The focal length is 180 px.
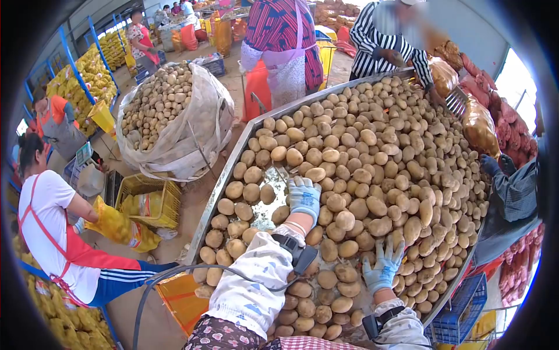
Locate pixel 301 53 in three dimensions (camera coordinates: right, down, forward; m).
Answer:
(0.113, -0.577, 0.667)

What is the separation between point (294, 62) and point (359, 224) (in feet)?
2.41

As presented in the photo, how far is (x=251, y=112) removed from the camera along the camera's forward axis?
52.24 inches

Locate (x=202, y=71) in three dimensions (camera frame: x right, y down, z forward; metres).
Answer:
(-0.547, -0.793, 1.057)

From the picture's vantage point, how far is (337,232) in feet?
1.47

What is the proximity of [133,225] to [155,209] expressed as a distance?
0.698 ft

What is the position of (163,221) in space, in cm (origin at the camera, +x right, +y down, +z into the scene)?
(-78.9, 29.3, 104.2)

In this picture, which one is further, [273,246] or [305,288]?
[305,288]

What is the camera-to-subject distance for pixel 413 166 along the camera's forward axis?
50.0 cm

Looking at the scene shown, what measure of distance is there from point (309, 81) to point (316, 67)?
0.09m

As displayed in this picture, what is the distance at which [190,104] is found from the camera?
93.0cm

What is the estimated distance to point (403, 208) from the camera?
411mm

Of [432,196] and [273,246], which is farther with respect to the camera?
[432,196]

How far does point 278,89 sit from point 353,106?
0.41 meters

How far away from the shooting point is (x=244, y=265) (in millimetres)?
292

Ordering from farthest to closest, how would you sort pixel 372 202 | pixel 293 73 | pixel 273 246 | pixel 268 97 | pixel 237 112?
pixel 237 112, pixel 268 97, pixel 293 73, pixel 372 202, pixel 273 246

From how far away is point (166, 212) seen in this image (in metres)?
1.08

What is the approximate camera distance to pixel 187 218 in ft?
4.16

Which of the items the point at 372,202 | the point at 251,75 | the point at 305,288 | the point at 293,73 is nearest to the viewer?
the point at 305,288

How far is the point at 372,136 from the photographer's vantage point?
54.7cm

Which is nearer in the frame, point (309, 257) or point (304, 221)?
point (309, 257)

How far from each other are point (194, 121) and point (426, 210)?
121.3 cm

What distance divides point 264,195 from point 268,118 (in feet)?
0.91
